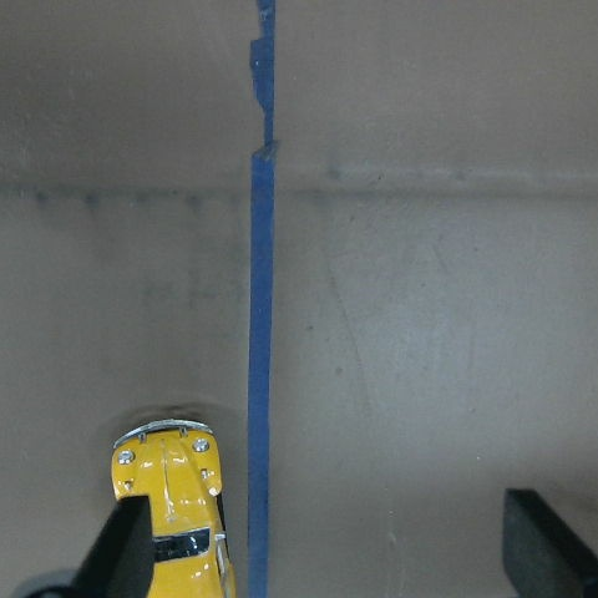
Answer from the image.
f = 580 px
(1) Estimate the distance between the fingertips and the car.
A) 11 cm B) 24 cm
Solution: A) 11 cm
